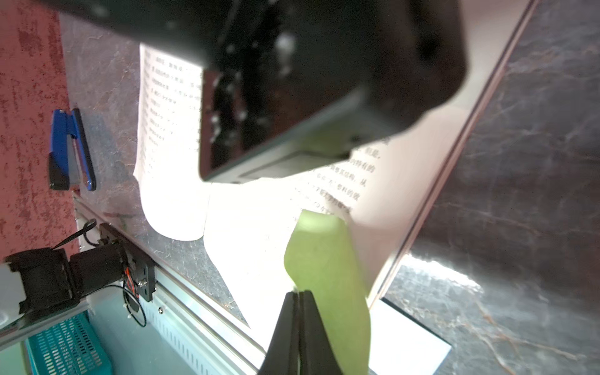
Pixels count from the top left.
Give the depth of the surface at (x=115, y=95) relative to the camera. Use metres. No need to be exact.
Close to 0.34 m.
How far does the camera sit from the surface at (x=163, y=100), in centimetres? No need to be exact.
It's about 23 cm away.
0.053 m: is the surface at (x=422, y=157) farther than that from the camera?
Yes
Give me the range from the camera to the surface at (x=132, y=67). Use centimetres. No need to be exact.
Close to 29 cm.
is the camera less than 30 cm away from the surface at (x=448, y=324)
Yes
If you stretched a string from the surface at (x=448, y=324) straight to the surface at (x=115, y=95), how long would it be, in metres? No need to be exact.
The distance is about 0.48 m.
